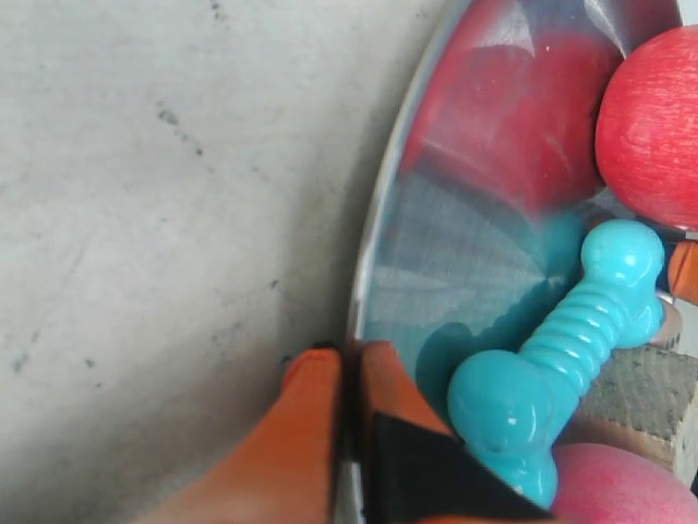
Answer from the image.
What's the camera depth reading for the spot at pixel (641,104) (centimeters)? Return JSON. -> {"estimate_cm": 16.7}
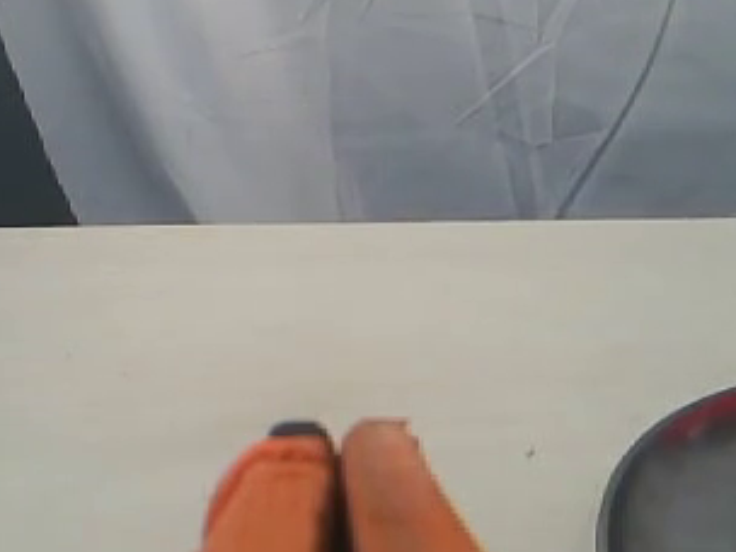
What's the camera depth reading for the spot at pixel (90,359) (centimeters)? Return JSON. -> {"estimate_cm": 62.4}
